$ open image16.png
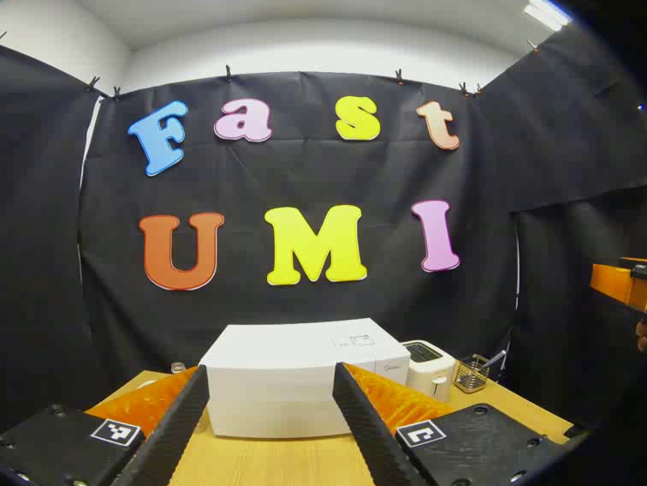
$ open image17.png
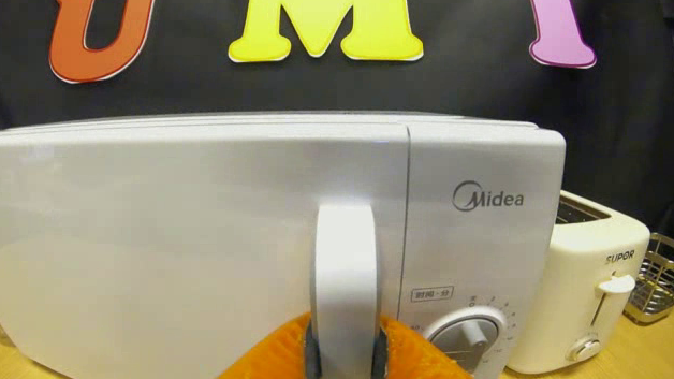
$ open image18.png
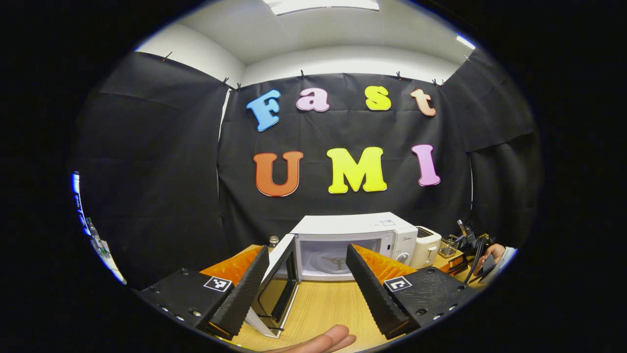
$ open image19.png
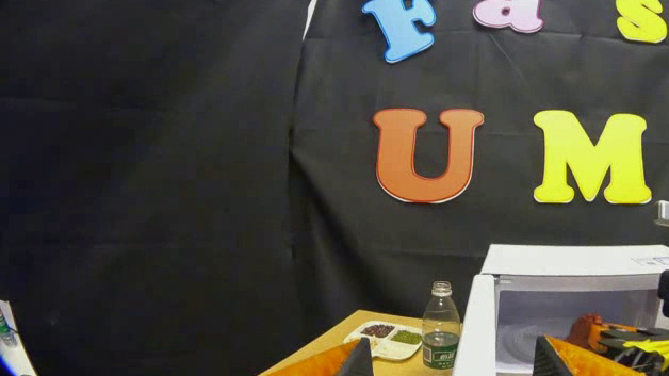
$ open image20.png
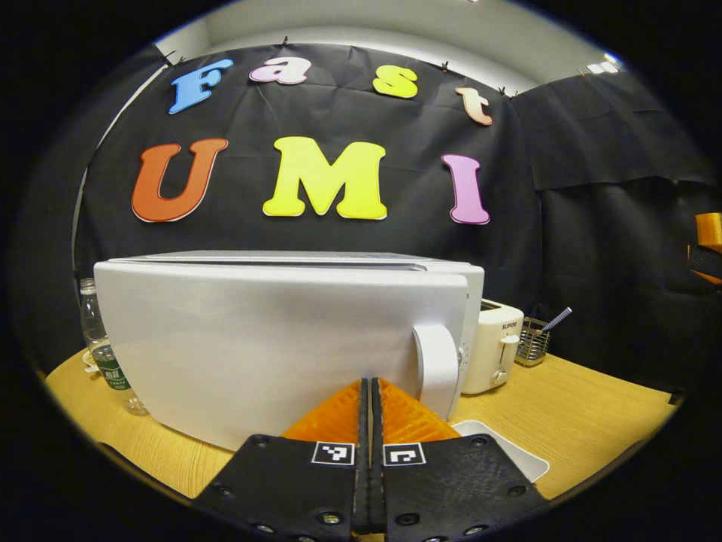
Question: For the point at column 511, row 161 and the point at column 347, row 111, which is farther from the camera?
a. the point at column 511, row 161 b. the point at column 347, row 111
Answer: a

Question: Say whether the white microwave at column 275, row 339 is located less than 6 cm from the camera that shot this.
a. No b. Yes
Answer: a

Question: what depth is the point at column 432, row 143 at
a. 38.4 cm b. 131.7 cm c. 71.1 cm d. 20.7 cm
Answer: c

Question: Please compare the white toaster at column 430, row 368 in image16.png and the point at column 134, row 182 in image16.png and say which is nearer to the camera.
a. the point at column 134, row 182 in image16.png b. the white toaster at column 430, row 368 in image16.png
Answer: b

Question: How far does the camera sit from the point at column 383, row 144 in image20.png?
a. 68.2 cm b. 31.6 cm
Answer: a

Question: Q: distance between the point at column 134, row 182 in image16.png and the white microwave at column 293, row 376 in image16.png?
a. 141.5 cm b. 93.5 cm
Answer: b

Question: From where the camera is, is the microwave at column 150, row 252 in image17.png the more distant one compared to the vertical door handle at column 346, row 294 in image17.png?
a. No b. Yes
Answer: b

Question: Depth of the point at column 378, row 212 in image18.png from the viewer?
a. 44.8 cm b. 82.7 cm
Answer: b

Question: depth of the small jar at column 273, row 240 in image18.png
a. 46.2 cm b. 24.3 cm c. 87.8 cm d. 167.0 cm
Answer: a

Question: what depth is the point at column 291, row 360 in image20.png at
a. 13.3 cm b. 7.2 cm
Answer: a

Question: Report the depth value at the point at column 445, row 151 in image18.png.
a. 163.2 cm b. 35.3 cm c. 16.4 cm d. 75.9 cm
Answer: d

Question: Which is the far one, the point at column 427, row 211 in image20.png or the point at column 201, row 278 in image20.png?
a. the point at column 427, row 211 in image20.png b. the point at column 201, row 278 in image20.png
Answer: a

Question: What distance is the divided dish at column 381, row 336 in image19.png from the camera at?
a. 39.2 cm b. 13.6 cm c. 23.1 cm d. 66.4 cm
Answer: d

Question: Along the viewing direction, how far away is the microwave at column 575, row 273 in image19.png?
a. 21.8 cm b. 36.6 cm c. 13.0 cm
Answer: b

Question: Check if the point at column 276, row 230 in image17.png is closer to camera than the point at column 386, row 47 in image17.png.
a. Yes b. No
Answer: a

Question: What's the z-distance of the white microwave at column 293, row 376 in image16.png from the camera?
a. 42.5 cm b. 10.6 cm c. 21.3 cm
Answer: a

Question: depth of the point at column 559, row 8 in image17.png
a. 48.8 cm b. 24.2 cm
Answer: a

